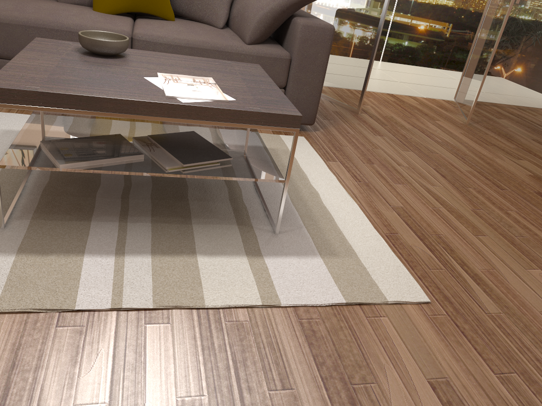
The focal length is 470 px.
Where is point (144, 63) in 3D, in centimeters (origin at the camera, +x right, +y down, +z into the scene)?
(-58, -64, 216)

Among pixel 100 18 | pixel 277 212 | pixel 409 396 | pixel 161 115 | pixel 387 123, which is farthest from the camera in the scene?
pixel 387 123

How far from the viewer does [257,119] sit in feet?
5.91

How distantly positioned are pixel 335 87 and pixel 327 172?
1.74 metres

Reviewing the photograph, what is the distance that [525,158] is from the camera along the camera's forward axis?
148 inches

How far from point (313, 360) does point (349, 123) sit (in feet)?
8.71

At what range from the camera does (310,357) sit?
4.85ft

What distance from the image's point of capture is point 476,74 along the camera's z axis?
4538mm

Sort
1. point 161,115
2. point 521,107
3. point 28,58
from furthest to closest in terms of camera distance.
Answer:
1. point 521,107
2. point 28,58
3. point 161,115

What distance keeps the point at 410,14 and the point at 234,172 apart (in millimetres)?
7340

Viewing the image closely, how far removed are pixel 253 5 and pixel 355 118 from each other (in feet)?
4.43

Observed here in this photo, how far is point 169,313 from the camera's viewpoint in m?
1.54

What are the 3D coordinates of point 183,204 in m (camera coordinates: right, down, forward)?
(-0.41, 0.01, 2.19)

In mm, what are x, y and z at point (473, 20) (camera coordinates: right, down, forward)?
(3467, -3114, 8017)

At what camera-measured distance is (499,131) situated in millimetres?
4414

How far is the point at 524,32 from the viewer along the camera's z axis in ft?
16.6

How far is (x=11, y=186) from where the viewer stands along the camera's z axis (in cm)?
208

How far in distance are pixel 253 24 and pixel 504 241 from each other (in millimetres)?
1986

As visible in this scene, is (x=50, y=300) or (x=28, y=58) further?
(x=28, y=58)

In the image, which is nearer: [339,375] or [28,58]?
[339,375]

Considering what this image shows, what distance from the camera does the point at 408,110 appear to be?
4541mm

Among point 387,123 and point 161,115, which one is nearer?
point 161,115

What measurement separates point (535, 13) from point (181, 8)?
384 centimetres
